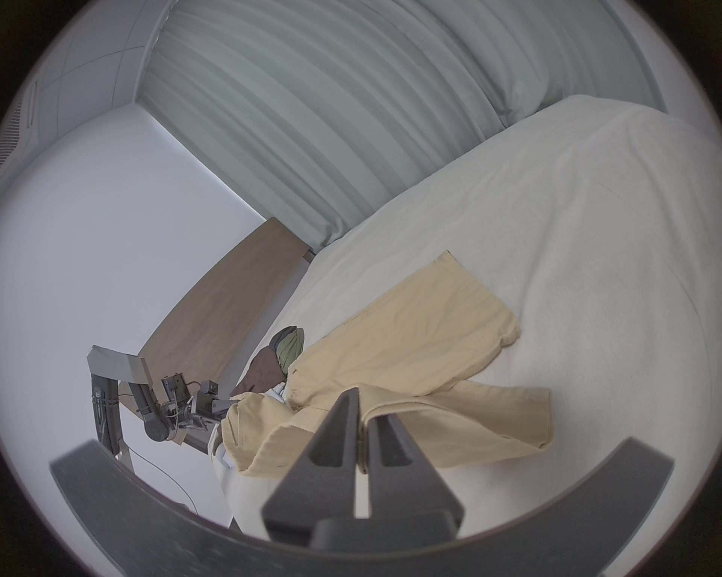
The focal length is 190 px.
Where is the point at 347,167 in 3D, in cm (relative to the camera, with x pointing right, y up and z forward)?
(-7.3, 71.7, 103.5)

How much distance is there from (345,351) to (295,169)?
1.201 metres

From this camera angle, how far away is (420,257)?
44.7cm

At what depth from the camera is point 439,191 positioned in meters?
0.662

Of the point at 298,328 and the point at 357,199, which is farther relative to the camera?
the point at 357,199

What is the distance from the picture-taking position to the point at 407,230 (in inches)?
24.34

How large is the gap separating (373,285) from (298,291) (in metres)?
0.710

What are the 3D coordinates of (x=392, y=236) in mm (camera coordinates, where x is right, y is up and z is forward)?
(115, 190, 677)

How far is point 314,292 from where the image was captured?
0.872 metres

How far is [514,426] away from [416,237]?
1.620 ft

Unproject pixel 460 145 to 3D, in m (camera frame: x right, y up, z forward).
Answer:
(0.531, 0.760, 0.811)

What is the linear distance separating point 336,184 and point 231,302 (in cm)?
96.7

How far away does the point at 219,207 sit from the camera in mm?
1168

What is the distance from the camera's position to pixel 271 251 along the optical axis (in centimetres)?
129.6

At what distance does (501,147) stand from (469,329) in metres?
0.792

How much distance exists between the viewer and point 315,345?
1.530 feet

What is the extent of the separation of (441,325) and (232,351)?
1049 mm

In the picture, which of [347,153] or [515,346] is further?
[347,153]

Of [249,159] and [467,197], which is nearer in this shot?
[467,197]

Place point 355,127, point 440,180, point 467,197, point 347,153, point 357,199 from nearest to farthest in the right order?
point 467,197 → point 440,180 → point 355,127 → point 347,153 → point 357,199

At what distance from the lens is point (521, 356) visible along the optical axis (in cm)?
16.2

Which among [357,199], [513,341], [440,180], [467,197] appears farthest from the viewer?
[357,199]

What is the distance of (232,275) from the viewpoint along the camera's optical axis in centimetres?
105.6
